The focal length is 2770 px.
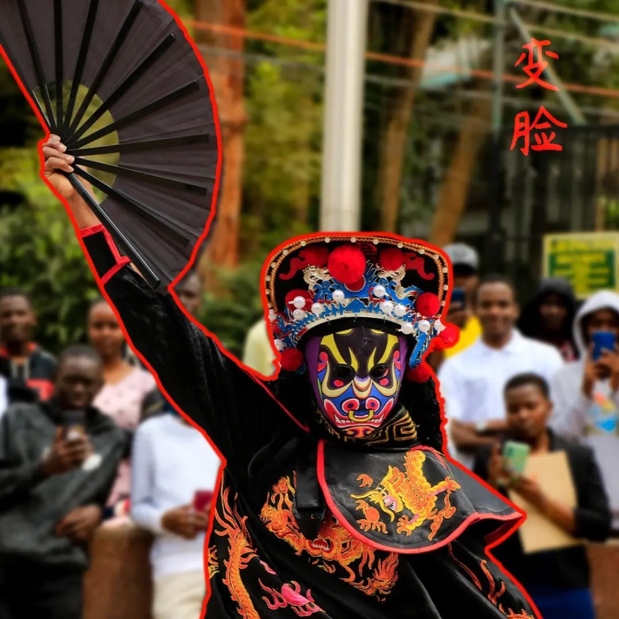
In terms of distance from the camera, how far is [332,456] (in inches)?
300

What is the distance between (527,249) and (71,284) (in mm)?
5196

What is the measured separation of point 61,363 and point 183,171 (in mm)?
5924

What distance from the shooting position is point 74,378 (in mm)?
12836

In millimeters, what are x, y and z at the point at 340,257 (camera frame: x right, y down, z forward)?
(82, -139, 7410)

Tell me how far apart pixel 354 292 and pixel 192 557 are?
5.14 meters

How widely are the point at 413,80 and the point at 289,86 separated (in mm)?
1808

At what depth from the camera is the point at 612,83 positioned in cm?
2089

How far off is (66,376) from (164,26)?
5.99 m

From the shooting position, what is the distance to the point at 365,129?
24.7 m

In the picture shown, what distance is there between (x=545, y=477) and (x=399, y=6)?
35.4 feet

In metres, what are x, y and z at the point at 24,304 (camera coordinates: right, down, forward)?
(-1.47, -0.03, 14.36)

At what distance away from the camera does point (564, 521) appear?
12.4 m

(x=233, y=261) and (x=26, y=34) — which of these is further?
(x=233, y=261)

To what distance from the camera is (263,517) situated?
24.8ft

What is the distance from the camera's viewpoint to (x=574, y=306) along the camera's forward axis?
585 inches

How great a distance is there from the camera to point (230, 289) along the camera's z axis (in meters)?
24.1

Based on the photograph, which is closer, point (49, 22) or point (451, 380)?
point (49, 22)

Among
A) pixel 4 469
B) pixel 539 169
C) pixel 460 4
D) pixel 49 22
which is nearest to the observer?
pixel 49 22

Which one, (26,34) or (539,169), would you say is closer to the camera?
(26,34)

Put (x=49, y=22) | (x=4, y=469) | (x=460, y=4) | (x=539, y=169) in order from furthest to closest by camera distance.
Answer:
(x=460, y=4)
(x=539, y=169)
(x=4, y=469)
(x=49, y=22)

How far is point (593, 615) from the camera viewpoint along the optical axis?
1242 centimetres

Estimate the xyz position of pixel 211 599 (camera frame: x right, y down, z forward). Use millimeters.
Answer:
(-269, 794, 7578)
